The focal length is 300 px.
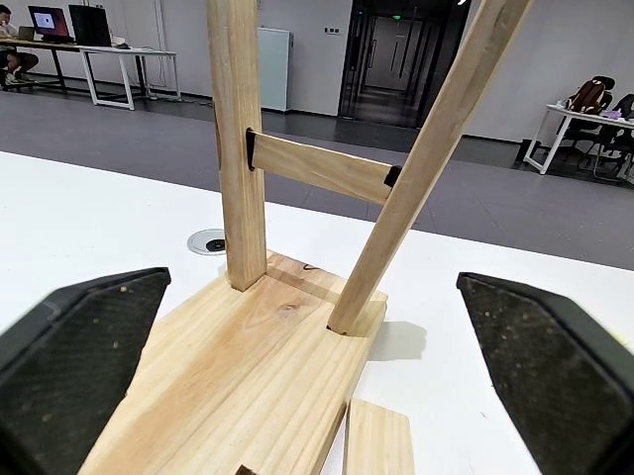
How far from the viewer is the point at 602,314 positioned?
1.054 ft

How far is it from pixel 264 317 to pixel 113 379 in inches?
6.38

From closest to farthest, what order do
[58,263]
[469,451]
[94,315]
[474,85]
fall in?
[94,315] < [474,85] < [469,451] < [58,263]

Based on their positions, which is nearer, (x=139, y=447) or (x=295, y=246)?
(x=139, y=447)

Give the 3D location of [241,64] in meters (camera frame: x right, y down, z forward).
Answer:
(-0.050, -0.129, 0.203)

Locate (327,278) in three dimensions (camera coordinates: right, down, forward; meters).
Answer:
(0.011, 0.021, 0.283)

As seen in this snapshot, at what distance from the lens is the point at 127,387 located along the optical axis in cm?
7.6

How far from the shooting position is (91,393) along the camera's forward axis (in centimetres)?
6.3

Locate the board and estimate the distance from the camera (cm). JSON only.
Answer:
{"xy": [248, 365], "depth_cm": 19.3}

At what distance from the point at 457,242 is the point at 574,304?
38.8 cm

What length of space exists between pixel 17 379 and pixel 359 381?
7.96 inches

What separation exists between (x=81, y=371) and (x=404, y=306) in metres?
0.27

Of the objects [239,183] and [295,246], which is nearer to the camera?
[239,183]

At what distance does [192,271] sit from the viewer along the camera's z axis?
0.30 m

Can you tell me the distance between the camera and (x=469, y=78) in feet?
0.46

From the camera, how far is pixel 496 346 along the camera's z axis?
0.08 metres

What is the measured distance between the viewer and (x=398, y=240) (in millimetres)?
194

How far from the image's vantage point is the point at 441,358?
0.24m
